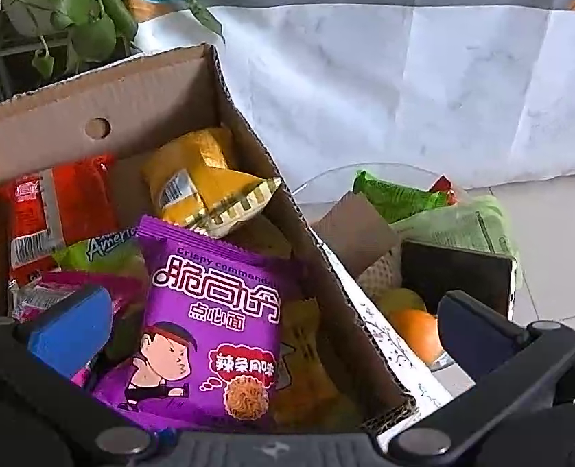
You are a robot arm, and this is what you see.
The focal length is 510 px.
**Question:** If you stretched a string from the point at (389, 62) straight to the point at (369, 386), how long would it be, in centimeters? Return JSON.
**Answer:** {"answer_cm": 42.7}

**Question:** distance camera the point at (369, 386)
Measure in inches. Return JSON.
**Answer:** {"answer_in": 9.6}

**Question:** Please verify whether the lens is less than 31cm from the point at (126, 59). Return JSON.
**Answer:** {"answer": false}

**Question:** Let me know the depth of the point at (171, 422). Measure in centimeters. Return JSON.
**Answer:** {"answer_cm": 21.5}

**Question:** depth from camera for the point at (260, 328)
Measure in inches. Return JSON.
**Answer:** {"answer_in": 9.8}

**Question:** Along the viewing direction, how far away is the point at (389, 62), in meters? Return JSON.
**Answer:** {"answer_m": 0.563}

